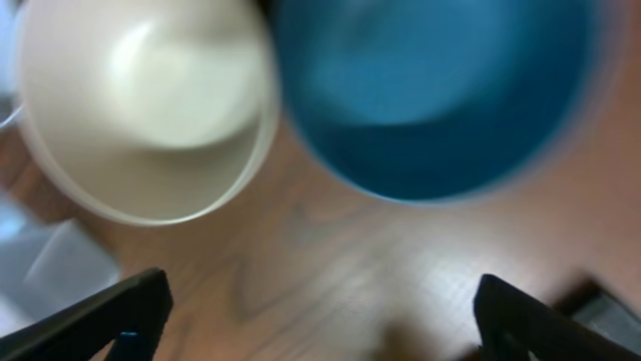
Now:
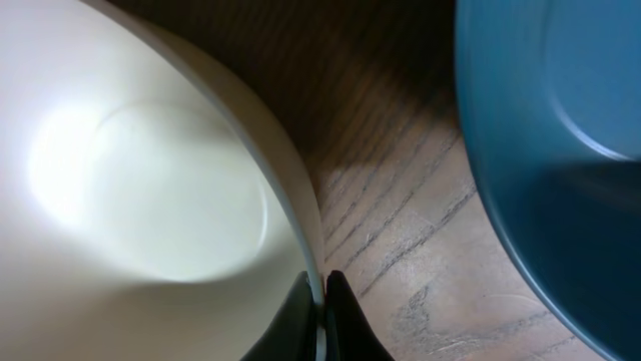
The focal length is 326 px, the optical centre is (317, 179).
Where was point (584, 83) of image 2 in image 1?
[361, 92]
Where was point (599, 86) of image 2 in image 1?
[367, 94]
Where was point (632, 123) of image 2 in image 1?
[382, 111]
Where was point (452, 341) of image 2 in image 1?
[313, 231]
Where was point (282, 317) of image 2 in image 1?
on the gripper
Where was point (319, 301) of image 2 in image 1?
on the gripper
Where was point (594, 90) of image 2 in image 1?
[365, 95]
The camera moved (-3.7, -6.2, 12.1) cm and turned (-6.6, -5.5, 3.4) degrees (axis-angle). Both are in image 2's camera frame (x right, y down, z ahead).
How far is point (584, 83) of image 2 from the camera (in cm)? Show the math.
Same point in image 1: (361, 92)
Lens distortion: small
With the camera's turn undone = (361, 92) rotated by (6.6, 5.5, -3.4) degrees = (389, 45)
Disparity in x = 389 − 584 = -195 px
Pixels from centre = 389 − 317 = 72 px
Depth = (focal length × move right − pixels from centre × move ahead) / disparity = (326 × (-3.7) − 72 × 12.1) / (-195) = (-1206.2 − 871.2) / (-195) = -2077.4 / (-195) = 10.7 cm
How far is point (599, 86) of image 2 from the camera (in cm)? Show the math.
Same point in image 1: (367, 94)
Lens distortion: small
With the camera's turn undone = (367, 94) rotated by (6.6, 5.5, -3.4) degrees = (396, 46)
Disparity in x = 396 − 599 = -203 px
Pixels from centre = 396 − 317 = 79 px
Depth = (focal length × move right − pixels from centre × move ahead) / disparity = (326 × (-3.7) − 79 × 12.1) / (-203) = (-1206.2 − 955.9) / (-203) = -2162.1 / (-203) = 10.7 cm
